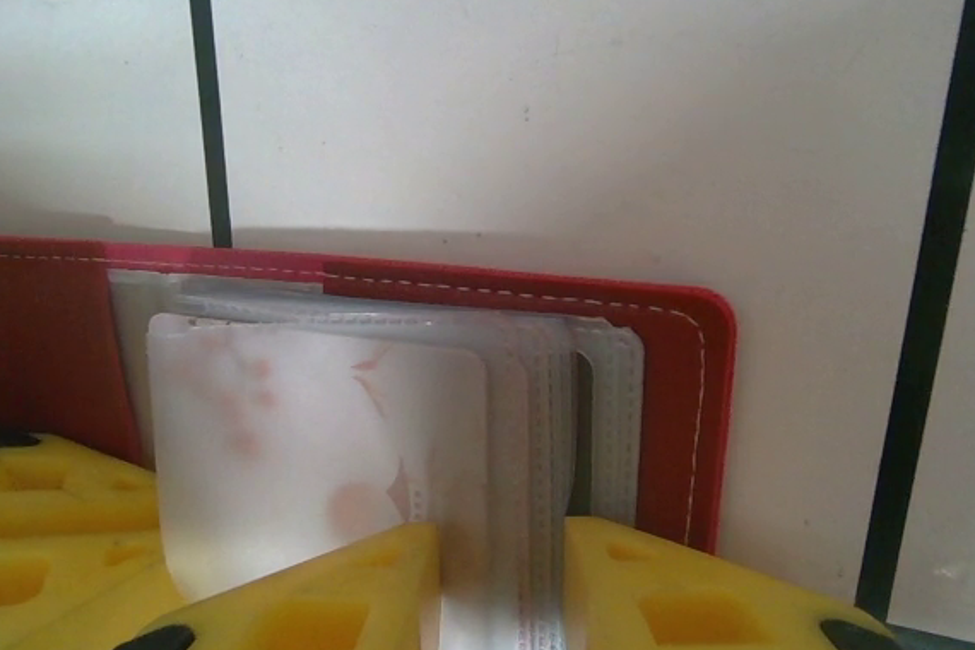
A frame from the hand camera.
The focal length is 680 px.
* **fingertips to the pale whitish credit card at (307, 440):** 3 centimeters
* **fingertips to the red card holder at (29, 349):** 10 centimeters
